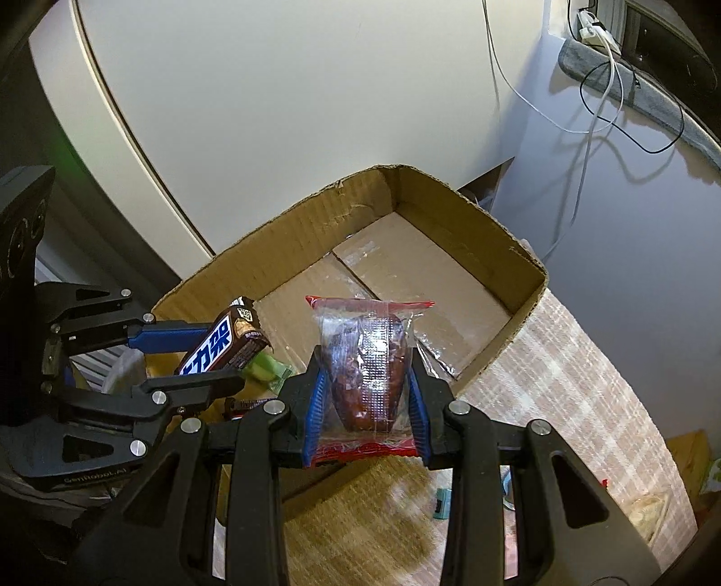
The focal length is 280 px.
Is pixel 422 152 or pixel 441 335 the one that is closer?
pixel 441 335

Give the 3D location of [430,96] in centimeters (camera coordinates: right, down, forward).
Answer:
(8.3, -23.3, 27.8)

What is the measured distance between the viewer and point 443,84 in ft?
0.895

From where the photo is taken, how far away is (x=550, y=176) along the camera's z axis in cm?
47.8

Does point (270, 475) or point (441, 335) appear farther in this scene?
point (441, 335)

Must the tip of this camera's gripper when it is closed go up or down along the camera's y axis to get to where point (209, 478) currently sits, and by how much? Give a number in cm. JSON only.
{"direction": "down", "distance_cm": 1.8}

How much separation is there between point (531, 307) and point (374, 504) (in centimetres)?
16.5

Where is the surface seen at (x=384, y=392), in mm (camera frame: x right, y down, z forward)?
(7, 37, 90)

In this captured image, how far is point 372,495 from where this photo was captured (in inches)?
5.89

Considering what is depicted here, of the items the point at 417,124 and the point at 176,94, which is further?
the point at 417,124

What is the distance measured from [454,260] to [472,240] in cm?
3.2

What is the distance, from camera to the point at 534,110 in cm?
41.1

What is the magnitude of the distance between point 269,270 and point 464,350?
16.9cm

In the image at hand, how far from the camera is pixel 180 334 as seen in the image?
129mm

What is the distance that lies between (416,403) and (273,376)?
0.138m

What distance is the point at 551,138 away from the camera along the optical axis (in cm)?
41.8

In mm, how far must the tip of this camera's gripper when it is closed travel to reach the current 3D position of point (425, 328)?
89

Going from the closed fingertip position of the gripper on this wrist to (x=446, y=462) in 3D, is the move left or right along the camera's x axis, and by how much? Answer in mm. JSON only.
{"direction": "right", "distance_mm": 23}

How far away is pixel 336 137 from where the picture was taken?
25.5cm

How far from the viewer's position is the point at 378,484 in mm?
154

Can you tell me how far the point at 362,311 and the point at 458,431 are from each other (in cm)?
5.3

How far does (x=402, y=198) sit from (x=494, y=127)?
0.317 metres

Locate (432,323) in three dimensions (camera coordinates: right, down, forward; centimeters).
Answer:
(5.4, 3.0, 20.7)

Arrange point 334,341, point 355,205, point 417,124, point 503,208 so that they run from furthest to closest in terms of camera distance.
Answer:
1. point 503,208
2. point 417,124
3. point 355,205
4. point 334,341

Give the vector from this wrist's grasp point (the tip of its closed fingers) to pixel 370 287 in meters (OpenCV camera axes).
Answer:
(0.005, -0.034, 0.099)

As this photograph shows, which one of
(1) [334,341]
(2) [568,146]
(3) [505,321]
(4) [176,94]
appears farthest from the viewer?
(2) [568,146]

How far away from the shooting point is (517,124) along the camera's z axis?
43.2 cm
